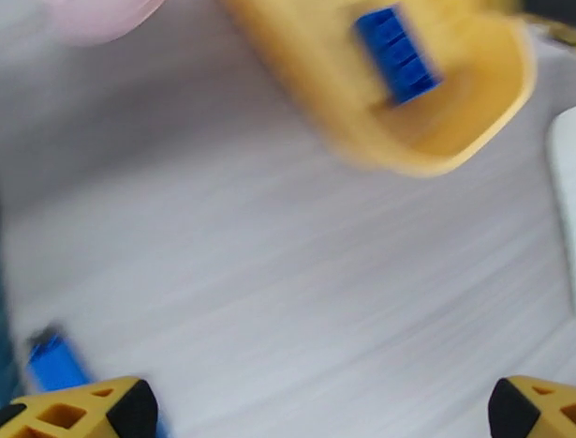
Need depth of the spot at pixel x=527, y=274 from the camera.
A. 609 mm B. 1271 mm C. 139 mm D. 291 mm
D
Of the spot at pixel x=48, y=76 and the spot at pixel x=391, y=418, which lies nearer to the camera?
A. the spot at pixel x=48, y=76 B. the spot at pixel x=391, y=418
A
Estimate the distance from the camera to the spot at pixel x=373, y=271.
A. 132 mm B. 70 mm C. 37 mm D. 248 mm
D
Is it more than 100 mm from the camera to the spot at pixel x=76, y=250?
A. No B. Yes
B
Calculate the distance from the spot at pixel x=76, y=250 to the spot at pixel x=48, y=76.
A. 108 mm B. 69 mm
A
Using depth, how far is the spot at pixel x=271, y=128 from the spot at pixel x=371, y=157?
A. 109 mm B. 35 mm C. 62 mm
C
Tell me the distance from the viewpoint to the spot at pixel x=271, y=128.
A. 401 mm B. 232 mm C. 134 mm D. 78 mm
B
